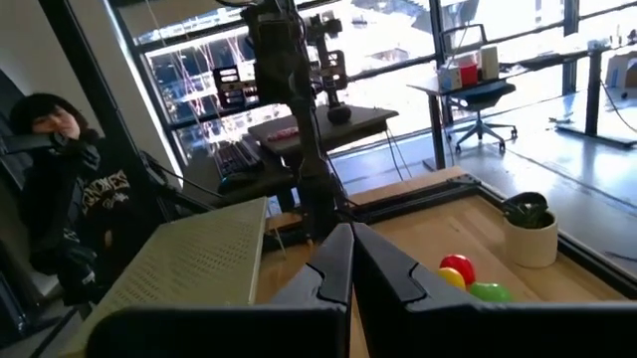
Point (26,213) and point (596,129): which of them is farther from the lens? point (596,129)
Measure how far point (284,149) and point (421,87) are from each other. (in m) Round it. about 1.9 metres
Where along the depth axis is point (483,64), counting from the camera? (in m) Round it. about 2.2 metres
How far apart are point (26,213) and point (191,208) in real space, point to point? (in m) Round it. about 0.3 metres
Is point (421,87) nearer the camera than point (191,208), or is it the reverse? point (191,208)
